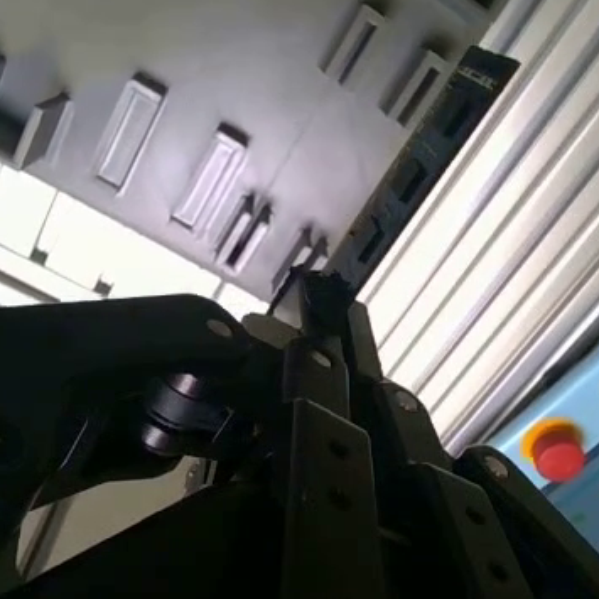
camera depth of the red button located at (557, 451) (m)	0.385
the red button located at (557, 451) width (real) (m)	0.026
